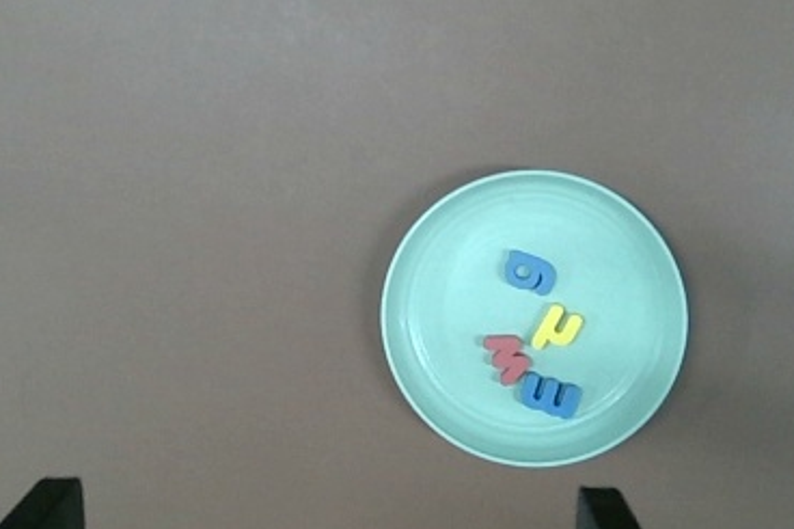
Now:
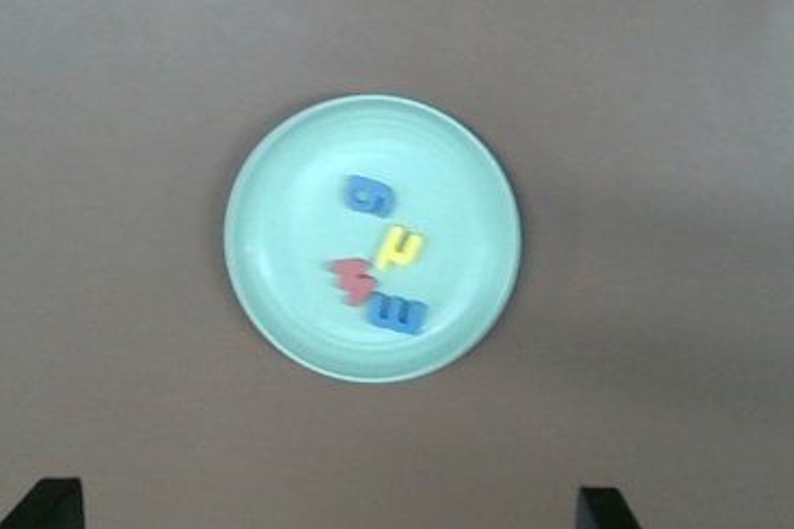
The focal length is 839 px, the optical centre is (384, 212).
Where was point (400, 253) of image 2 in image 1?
[558, 333]
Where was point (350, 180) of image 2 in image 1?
[511, 254]
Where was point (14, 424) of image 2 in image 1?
[155, 472]
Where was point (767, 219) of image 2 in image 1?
out of view
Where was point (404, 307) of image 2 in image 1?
[558, 389]
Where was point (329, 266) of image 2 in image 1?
[482, 341]
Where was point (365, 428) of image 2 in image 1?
[508, 511]
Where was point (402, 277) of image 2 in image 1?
[558, 358]
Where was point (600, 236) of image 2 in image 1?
[773, 330]
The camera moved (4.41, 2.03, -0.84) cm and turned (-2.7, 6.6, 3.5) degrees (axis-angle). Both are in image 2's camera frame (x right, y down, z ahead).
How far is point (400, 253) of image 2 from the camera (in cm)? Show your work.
In image 1: (558, 333)
Lens distortion: small
Corrected for the turn = (558, 333) rotated by (2.7, -6.6, -3.5) degrees = (464, 283)
Parallax in x = 464 - 400 = 64 px
Pixels from centre = 464 - 384 = 80 px
Depth = (focal length * move right - pixels from centre * move ahead) / parallax = (839 * 4.41 - 80 * (-0.84)) / 64 = (3699.99 - (-67.2)) / 64 = 3767.19 / 64 = 58.9 cm
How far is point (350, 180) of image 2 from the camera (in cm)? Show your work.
In image 1: (511, 254)
Lens distortion: small
Corrected for the turn = (511, 254) rotated by (2.7, -6.6, -3.5) degrees = (414, 209)
Parallax in x = 414 - 350 = 64 px
Pixels from centre = 414 - 384 = 30 px
Depth = (focal length * move right - pixels from centre * move ahead) / parallax = (839 * 4.41 - 30 * (-0.84)) / 64 = (3699.99 - (-25.2)) / 64 = 3725.19 / 64 = 58.2 cm
